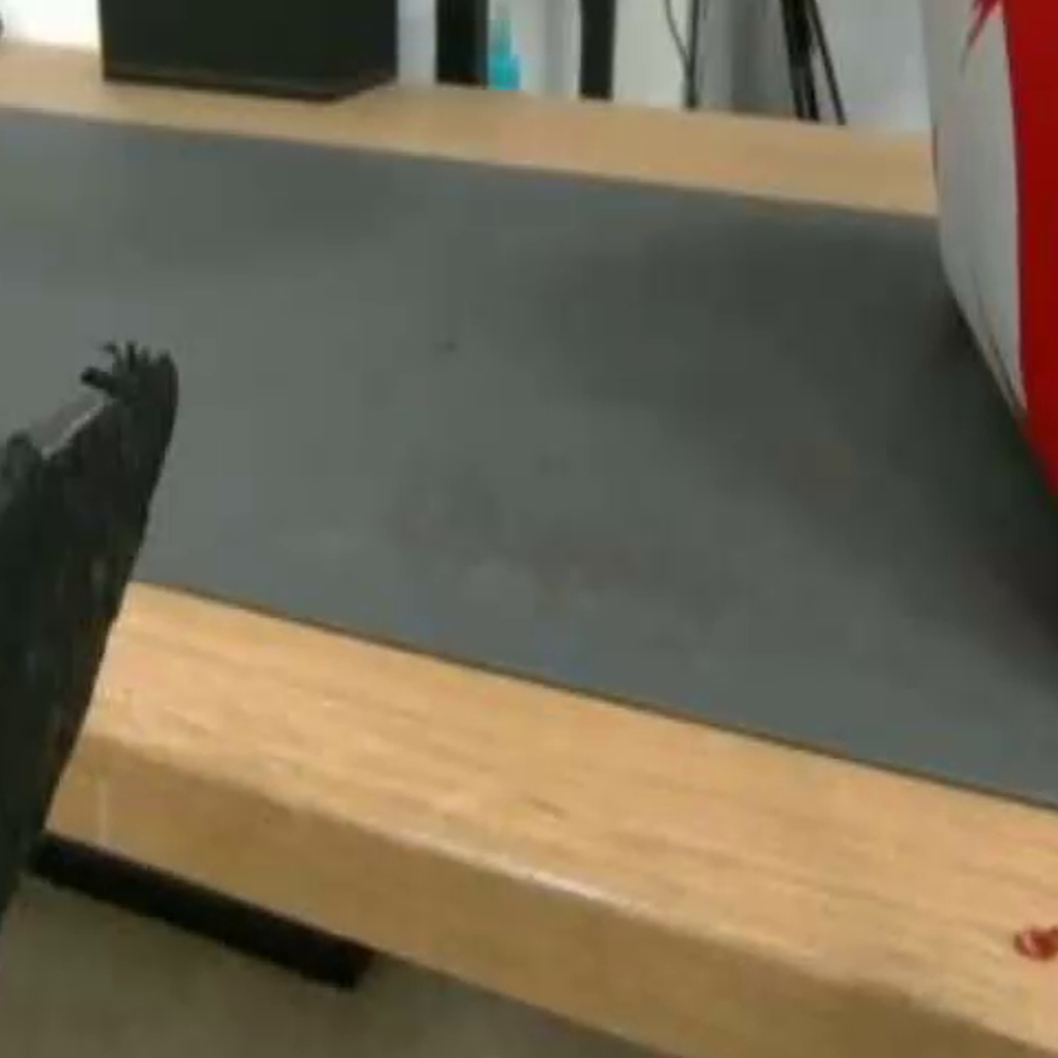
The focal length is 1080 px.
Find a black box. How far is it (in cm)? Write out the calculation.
Location: (243, 5)
Edges: (97, 1), (396, 11)
Size in pixels = sqrt((396 - 97)^2 + (11 - 1)^2) = 299 px
Real size: about 23.0 cm
Distance = focal length * real size / size in pixels = 1080 * 23.0 / 299 = 83.1 cm
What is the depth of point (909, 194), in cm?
62.6
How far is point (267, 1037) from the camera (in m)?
1.132
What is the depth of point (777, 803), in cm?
22.8
